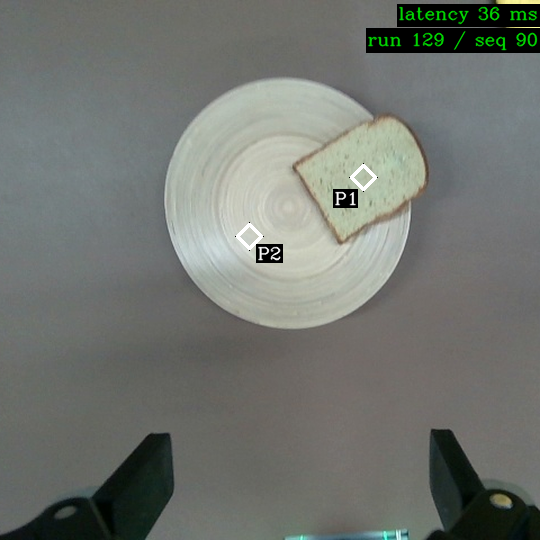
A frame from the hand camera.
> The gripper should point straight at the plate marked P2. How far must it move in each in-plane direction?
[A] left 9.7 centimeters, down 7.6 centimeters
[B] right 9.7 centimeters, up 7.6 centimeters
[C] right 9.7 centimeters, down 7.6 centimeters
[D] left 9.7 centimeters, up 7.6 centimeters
D
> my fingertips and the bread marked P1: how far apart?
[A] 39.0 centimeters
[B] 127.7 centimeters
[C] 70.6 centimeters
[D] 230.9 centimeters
A
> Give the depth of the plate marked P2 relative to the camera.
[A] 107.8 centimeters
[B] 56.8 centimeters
B
